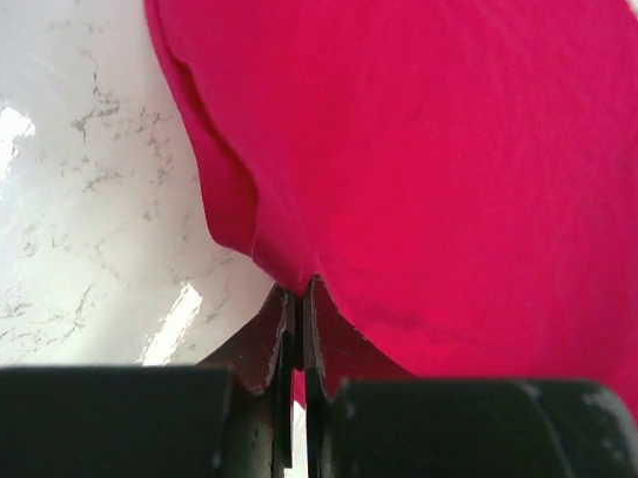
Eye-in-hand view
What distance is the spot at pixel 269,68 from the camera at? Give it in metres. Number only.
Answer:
0.256
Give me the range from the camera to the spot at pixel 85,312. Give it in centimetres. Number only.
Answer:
23.4
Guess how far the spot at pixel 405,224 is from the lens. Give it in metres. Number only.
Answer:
0.324
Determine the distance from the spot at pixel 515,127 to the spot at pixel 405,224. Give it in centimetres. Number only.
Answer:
12.7
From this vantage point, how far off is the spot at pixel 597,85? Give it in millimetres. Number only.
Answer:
403
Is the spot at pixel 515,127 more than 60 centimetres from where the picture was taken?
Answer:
no
